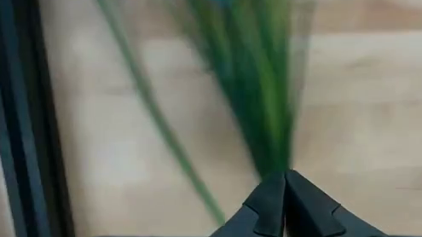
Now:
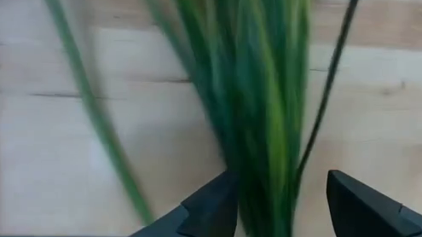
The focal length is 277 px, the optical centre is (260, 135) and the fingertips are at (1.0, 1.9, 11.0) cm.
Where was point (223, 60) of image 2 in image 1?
[233, 55]
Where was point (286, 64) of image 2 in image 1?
[273, 52]
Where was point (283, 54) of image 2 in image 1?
[270, 46]
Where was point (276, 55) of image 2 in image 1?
[265, 46]
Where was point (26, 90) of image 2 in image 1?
[99, 91]
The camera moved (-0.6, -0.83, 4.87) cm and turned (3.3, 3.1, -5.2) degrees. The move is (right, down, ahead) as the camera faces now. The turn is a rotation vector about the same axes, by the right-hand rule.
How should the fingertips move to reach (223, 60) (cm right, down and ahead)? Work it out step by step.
Same point in image 1: (233, 55)
Lens distortion: small
Corrected for the turn = (233, 55) rotated by (-3.3, -3.1, 5.2) degrees = (225, 69)
Parallax in y = 69 - 60 = 9 px, too small to triangulate
Estimated depth ≈ 11.3 cm
Right of the camera = (x - centre x) · depth / focal length = (223 - 260) · 11.3 / 277 = -1.5 cm
Down from the camera = (y - centre y) · depth / focal length = (60 - 135) · 11.3 / 277 = -3.1 cm
Offset = (right, down, depth) - fingertips = (-1.5, -3.1, 11.3) - (1.0, 1.9, 11.0) = (-2.5, -5.0, 0.3) cm
Is that point where the fingertips would close? no
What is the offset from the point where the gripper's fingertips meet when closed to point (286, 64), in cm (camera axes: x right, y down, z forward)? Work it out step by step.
Same point in image 1: (273, 52)
Lens distortion: small, but there's too little parallax to triangulate reliably
Estimated depth ≈ 11.5 cm
Right of the camera = (x - centre x) · depth / focal length = (286 - 260) · 11.5 / 277 = 1.1 cm
Down from the camera = (y - centre y) · depth / focal length = (64 - 135) · 11.5 / 277 = -2.9 cm
Offset = (right, down, depth) - fingertips = (1.1, -2.9, 11.5) - (1.0, 1.9, 11.0) = (0.1, -4.8, 0.5) cm
Is that point where the fingertips would close? no
